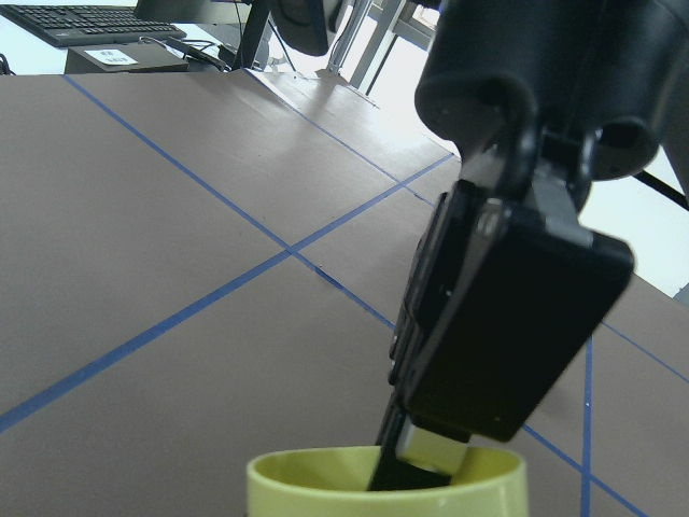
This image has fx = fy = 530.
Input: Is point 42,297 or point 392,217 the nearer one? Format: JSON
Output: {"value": "point 42,297"}
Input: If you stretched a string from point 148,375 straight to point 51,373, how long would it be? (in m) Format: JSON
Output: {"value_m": 0.063}
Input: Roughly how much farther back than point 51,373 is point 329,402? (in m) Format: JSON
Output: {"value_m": 0.091}
